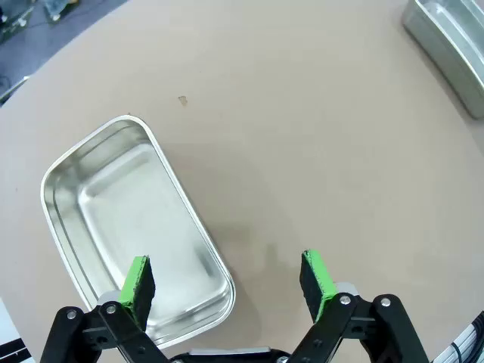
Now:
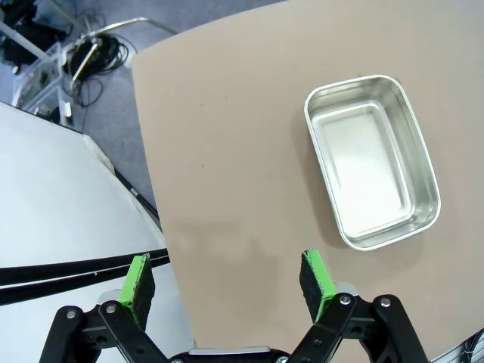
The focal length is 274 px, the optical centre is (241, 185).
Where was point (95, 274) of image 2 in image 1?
[16, 354]
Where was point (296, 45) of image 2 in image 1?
[66, 102]
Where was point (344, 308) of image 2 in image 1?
on the gripper
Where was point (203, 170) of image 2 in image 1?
[18, 268]
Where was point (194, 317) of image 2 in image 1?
out of view
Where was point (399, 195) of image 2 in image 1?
[203, 263]
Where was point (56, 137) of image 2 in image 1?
out of view
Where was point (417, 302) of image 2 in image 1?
out of view
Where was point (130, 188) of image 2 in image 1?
hidden
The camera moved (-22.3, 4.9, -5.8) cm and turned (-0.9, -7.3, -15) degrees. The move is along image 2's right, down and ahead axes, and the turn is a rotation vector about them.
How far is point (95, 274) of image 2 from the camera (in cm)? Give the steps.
Same point in image 1: (16, 354)
Lens distortion: too large to triangulate
Estimated depth ≈ 49.0 cm
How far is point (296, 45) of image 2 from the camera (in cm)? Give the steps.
Same point in image 1: (66, 102)
Lens distortion: too large to triangulate
Estimated depth ≈ 35.7 cm
